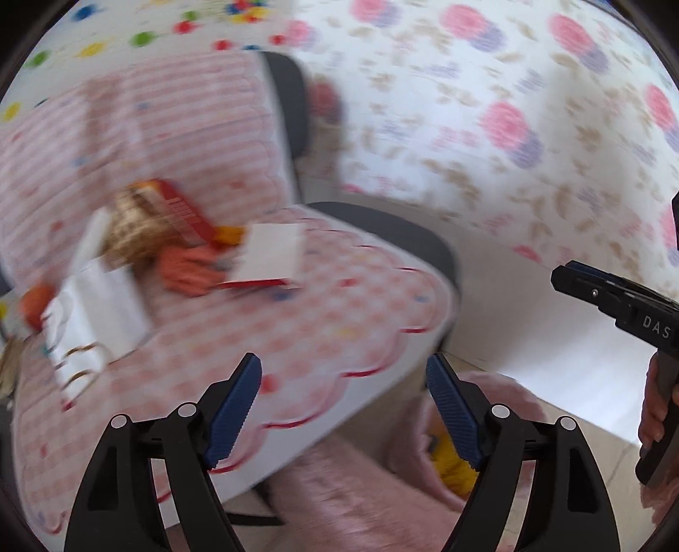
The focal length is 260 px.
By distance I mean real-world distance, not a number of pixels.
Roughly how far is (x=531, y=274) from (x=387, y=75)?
59.8cm

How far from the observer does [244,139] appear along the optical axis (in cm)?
38.8

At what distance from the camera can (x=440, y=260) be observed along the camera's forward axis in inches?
13.40

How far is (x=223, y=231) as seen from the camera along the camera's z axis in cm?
36.1

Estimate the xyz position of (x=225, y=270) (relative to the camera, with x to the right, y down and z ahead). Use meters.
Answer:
(-0.142, -0.023, 0.298)

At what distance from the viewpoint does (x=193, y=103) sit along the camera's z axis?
0.985 feet

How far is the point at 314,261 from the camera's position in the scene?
1.071ft

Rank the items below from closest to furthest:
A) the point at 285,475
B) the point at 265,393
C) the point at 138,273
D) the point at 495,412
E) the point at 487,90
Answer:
the point at 495,412 → the point at 265,393 → the point at 285,475 → the point at 138,273 → the point at 487,90

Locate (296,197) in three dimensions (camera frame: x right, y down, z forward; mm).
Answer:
(-94, -187, 504)

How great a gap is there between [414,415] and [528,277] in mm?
440

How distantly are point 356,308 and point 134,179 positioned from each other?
380 mm

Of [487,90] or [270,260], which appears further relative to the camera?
[487,90]

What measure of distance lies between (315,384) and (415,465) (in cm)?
23.5

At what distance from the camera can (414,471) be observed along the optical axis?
0.297 m

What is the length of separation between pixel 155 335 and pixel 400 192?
0.619m

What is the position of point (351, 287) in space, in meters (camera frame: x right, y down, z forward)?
(0.010, -0.002, 0.287)

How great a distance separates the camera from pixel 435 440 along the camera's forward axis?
16.75 inches

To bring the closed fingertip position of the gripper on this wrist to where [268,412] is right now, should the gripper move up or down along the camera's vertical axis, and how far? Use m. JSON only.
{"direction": "down", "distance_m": 0.056}

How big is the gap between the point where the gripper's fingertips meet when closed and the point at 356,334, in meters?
0.104

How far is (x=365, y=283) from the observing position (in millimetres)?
293

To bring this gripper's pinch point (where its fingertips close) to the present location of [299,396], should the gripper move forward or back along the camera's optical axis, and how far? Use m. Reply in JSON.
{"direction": "forward", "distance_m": 0.056}

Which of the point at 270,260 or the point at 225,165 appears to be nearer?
the point at 270,260

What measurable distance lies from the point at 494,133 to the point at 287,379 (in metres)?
0.591

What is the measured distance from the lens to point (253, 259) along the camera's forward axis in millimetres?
330

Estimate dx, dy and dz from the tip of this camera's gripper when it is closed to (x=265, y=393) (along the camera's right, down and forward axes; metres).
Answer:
(-0.058, 0.043, 0.050)

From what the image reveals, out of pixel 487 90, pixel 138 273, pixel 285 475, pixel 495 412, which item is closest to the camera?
pixel 495 412

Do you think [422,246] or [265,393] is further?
[422,246]
